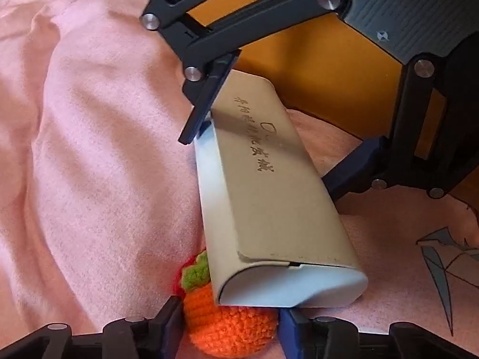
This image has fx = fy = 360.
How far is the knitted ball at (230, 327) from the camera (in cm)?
13.5
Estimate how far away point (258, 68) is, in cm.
21.6
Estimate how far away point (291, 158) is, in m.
0.145
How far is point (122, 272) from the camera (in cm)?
15.8
